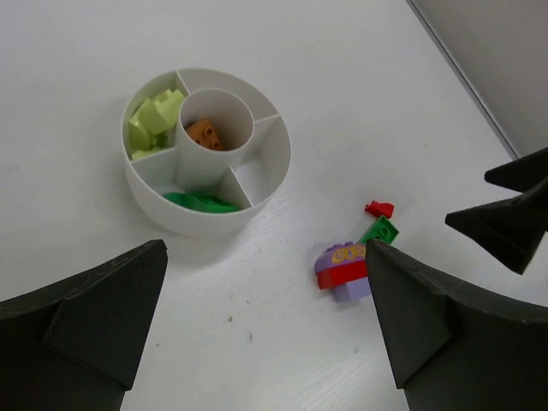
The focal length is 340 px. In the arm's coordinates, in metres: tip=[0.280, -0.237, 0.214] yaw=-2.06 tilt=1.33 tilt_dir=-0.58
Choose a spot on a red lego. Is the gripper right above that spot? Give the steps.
Red lego: pixel (378, 209)
Spot straight below the gripper: (199, 308)
Gap right in the image: about 0.212 m
Gap up in the image: about 0.128 m
Image right, in the arm's axes = (cos(yaw), sin(yaw)) = (cos(-2.06), sin(-2.06)) = (-0.470, -0.883)
Image up, in the arm's axes = (-sin(yaw), cos(yaw)) = (0.883, -0.470)
Move = gap right * image right + gap up * image up = 0.212 * (-0.470, -0.883) + 0.128 * (0.883, -0.470) = (0.013, -0.247) m
Goal = tip + move = (0.280, -0.237) + (0.013, -0.247) = (0.293, -0.484) m
Length of the move = sqrt(0.013^2 + (-0.247)^2) = 0.247 m
Lined up (within 0.02 m)? 0.247 >= 0.02, so no
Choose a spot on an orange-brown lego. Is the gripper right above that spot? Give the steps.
Orange-brown lego: pixel (200, 132)
Spot straight below the gripper: (199, 308)
Gap right in the image: about -0.024 m
Gap up in the image: about 0.136 m
Image right, in the arm's axes = (cos(yaw), sin(yaw)) = (cos(-2.06), sin(-2.06)) = (-0.470, -0.883)
Image up, in the arm's axes = (-sin(yaw), cos(yaw)) = (0.883, -0.470)
Move = gap right * image right + gap up * image up = -0.024 * (-0.470, -0.883) + 0.136 * (0.883, -0.470) = (0.131, -0.043) m
Goal = tip + move = (0.280, -0.237) + (0.131, -0.043) = (0.411, -0.280) m
Length of the move = sqrt(0.131^2 + (-0.043)^2) = 0.138 m
Lined up (within 0.02 m)? 0.138 >= 0.02, so no
